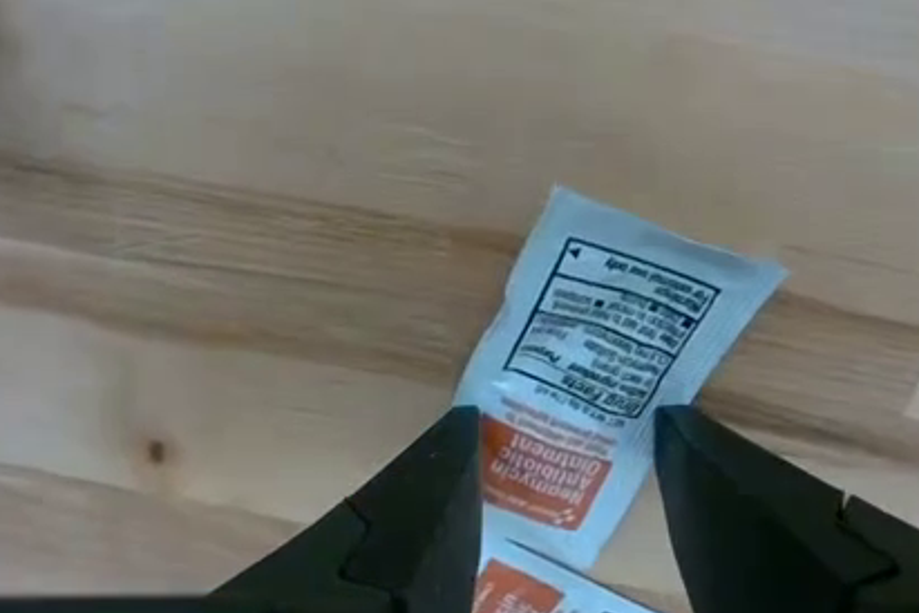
### Euclidean distance, fingertips → the red-printed sachet at (595, 370)?
roughly 1.4 centimeters

